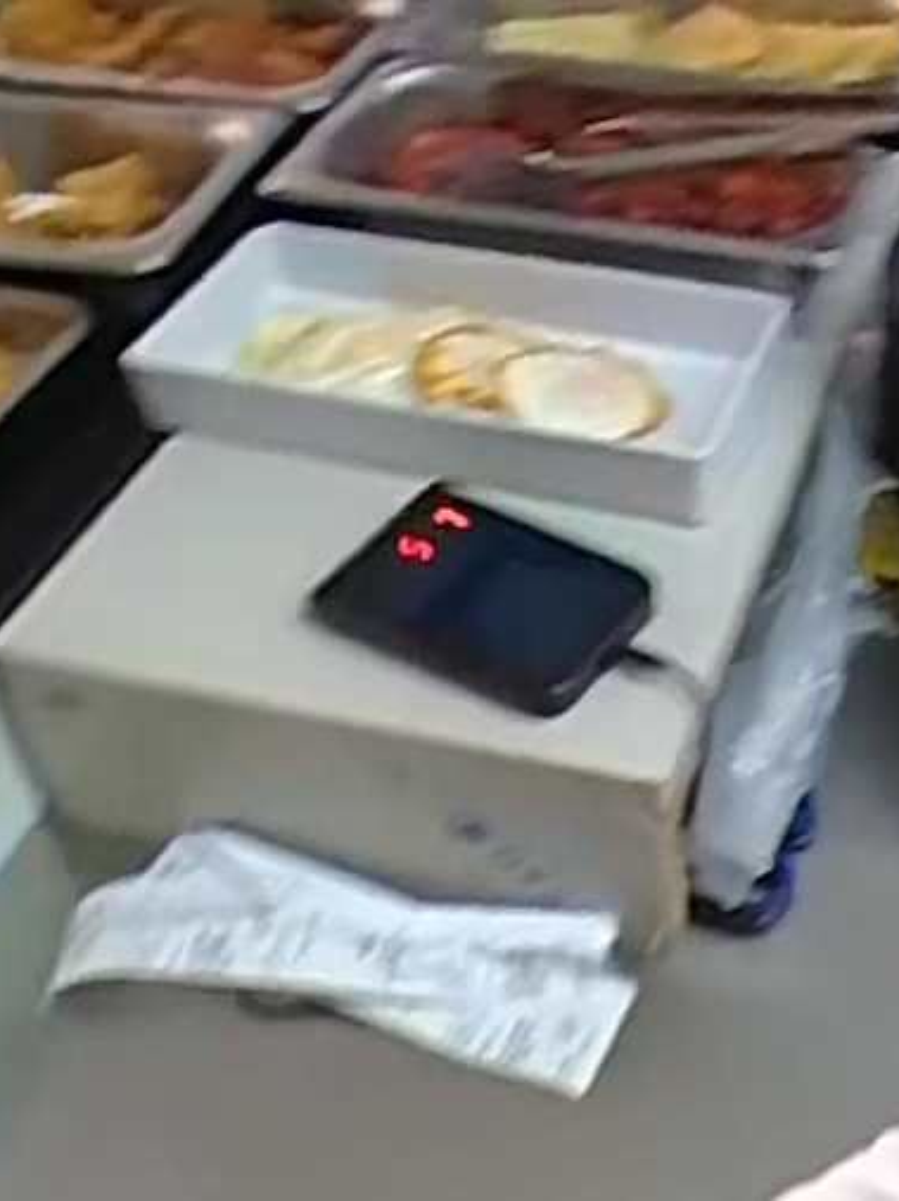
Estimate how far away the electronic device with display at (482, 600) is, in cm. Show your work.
Edges: (360, 546), (621, 659)
True size ≈ 12.1 cm
Apparent size = √((621 − 360)² + (659 − 546)²) = 284 px
Focal length ≈ 1640 px
Depth = focal length × true size / apparent size = 1640 × 12.1 / 284 = 69.9 cm
